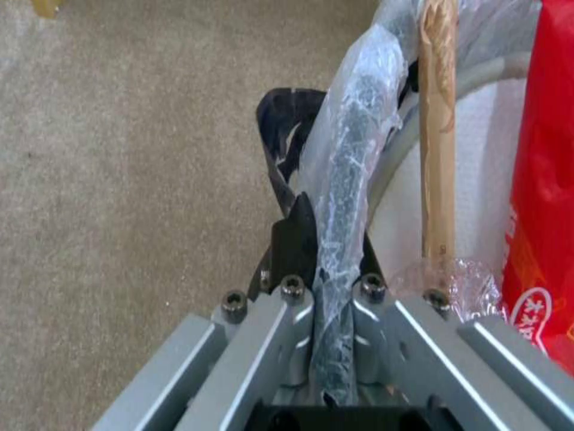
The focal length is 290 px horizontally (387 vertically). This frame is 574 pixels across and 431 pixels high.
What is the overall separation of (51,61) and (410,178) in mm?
607

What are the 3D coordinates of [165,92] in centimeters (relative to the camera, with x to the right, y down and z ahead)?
(-22.0, -17.0, 53.1)

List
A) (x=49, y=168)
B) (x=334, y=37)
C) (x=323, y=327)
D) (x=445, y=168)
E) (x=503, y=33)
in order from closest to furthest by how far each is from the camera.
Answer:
(x=323, y=327) → (x=445, y=168) → (x=503, y=33) → (x=49, y=168) → (x=334, y=37)

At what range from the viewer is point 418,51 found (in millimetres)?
108

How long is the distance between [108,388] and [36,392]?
0.261 feet

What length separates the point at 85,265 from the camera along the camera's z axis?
0.408 m

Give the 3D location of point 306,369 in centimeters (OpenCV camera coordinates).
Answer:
(0.6, 3.7, 9.6)

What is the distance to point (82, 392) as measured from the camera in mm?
368

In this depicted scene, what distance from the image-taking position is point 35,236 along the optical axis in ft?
1.329

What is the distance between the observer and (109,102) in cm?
49.9

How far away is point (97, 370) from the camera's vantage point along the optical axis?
378mm

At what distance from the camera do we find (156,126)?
50.5 centimetres

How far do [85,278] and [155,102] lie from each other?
0.817ft

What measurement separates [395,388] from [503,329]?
31 millimetres

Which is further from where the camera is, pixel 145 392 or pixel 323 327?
pixel 323 327

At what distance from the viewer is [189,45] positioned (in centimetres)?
57.9

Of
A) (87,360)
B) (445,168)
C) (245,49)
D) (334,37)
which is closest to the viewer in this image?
(445,168)

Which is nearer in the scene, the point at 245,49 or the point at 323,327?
the point at 323,327

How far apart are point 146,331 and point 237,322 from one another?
371 mm

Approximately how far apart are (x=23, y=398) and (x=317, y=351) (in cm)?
43.9

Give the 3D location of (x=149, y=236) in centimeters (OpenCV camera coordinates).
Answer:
(-20.7, 2.2, 44.0)

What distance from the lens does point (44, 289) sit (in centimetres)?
38.8

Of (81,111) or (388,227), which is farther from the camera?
(81,111)
